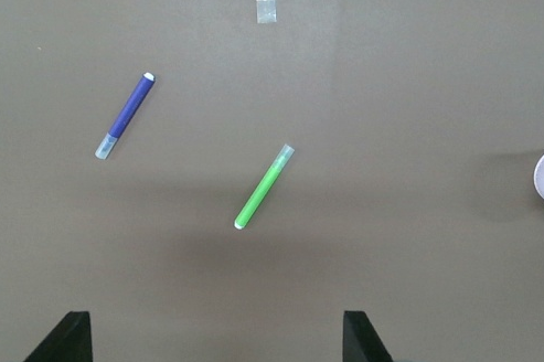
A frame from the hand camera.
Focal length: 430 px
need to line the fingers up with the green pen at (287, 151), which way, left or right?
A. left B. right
B
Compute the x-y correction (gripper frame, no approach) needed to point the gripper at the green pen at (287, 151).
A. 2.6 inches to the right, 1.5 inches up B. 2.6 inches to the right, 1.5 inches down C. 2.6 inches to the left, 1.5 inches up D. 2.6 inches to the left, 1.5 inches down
A
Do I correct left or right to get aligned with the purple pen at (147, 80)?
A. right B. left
B
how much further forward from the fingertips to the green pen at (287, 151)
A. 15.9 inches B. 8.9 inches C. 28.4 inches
A
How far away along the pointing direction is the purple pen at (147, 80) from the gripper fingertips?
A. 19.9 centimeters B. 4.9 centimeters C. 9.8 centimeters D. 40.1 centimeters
D
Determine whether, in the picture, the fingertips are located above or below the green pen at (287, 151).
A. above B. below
B
